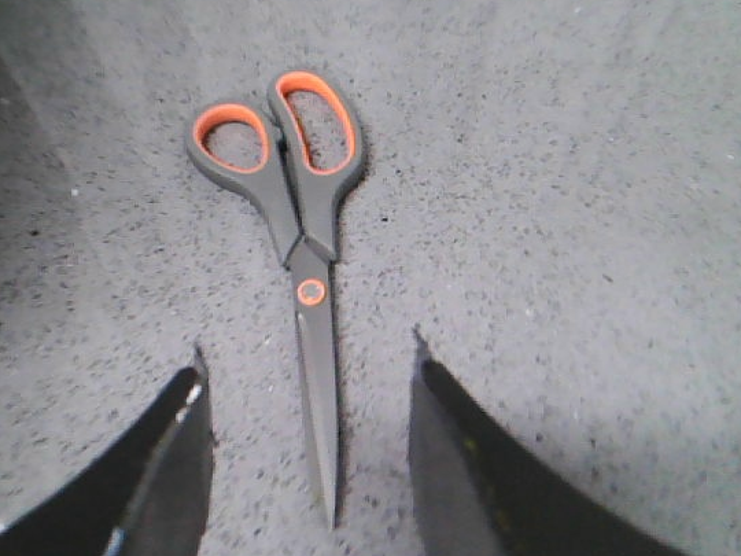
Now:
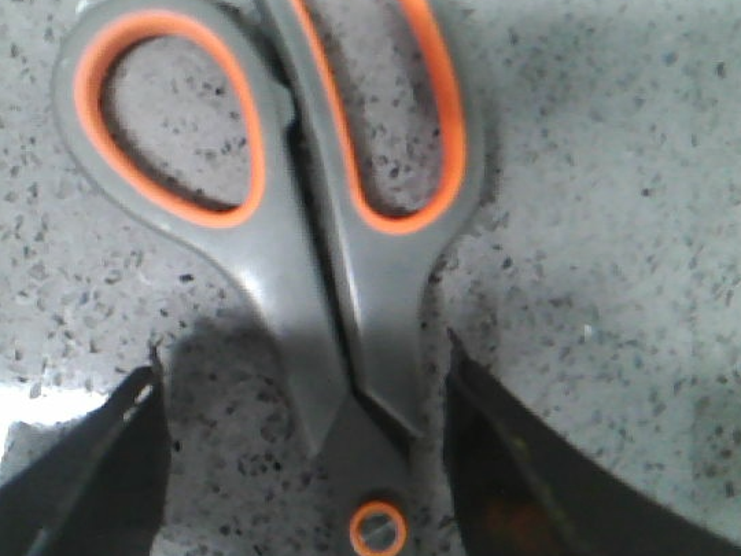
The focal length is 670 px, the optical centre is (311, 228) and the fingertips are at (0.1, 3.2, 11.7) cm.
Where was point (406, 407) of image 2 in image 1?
[327, 244]
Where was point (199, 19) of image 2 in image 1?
[244, 106]
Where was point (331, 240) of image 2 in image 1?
[295, 182]
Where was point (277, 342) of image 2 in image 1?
[268, 216]
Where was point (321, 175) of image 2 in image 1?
[291, 156]
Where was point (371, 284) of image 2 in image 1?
[311, 193]
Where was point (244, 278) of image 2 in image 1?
[257, 191]
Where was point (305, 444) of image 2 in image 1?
[280, 258]
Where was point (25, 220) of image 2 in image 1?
[183, 172]
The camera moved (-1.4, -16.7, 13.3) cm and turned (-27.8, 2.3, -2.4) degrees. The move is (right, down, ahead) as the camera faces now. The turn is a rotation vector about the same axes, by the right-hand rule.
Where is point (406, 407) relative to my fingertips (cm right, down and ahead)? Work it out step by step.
Same point in image 1: (327, 244)
Lens distortion: small
Without the rotation = (327, 244) rotated by (27.8, -2.3, 2.4) degrees = (307, -105)
Shift in y = -105 − 407 = -512 px
Pixels from centre = -105 − 228 = -333 px
Depth = (focal length × move down − pixels from centre × move ahead) / shift = (670 × (-16.7) − (-333) × 13.3) / (-512) = (-11189 − (-4428.9)) / (-512) = -6760.1 / (-512) = 13.2 cm
Right of the camera = (x − centre x) × depth / focal length = (406 − 311) × 13.2 / 670 = 1.9 cm
Down from the camera = (y − centre y) × depth / focal length = (407 − 228) × 13.2 / 670 = 3.5 cm
From the fingertips = (right, down, depth) − fingertips = (1.9, 3.5, 13.2) − (0.1, 3.2, 11.7) = (1.8, 0.3, 1.5) cm
If I closed now, would that point be between the fingertips? maybe
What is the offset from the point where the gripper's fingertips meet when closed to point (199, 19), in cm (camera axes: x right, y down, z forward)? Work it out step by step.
Same point in image 1: (244, 106)
Lens distortion: small
Without the rotation = (244, 106) rotated by (27.8, -2.3, 2.4) degrees = (210, -304)
Shift in y = -304 − 19 = -323 px
Pixels from centre = -304 − 228 = -532 px
Depth = (focal length × move down − pixels from centre × move ahead) / shift = (670 × (-16.7) − (-532) × 13.3) / (-323) = (-11189 − (-7075.6)) / (-323) = -4113.4 / (-323) = 12.7 cm
Right of the camera = (x − centre x) × depth / focal length = (199 − 311) × 12.7 / 670 = -2.1 cm
Down from the camera = (y − centre y) × depth / focal length = (19 − 228) × 12.7 / 670 = -4.0 cm
From the fingertips = (right, down, depth) − fingertips = (-2.1, -4.0, 12.7) − (0.1, 3.2, 11.7) = (-2.2, -7.2, 1.0) cm
If I closed now, would that point be between the fingertips? no
